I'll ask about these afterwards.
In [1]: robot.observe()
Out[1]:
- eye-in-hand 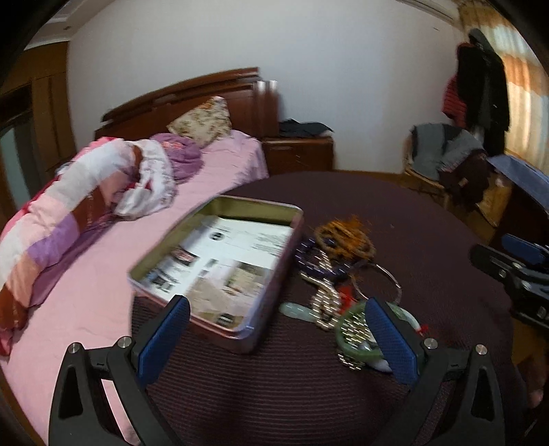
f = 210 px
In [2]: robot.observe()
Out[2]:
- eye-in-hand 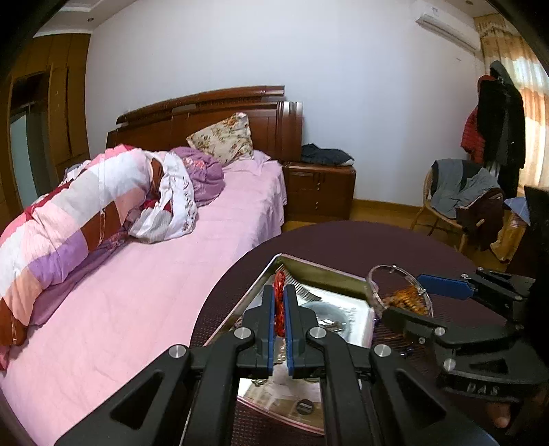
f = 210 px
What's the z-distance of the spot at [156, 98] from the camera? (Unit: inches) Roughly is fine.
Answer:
59 inches.
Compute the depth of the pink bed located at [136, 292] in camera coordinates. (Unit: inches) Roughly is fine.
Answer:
18 inches.
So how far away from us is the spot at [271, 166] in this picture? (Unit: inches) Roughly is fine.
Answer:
55 inches.
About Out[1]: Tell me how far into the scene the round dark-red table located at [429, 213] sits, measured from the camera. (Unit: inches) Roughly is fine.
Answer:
14 inches.
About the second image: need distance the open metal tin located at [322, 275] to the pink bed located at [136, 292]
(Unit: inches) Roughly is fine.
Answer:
19 inches.
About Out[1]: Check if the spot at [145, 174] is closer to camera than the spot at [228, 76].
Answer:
Yes.
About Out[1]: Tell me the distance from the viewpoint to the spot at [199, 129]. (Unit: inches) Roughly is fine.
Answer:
51 inches.
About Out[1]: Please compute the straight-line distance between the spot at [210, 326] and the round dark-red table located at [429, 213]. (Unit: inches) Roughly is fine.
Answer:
17 inches.
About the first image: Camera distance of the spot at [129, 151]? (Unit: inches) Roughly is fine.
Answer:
28 inches.
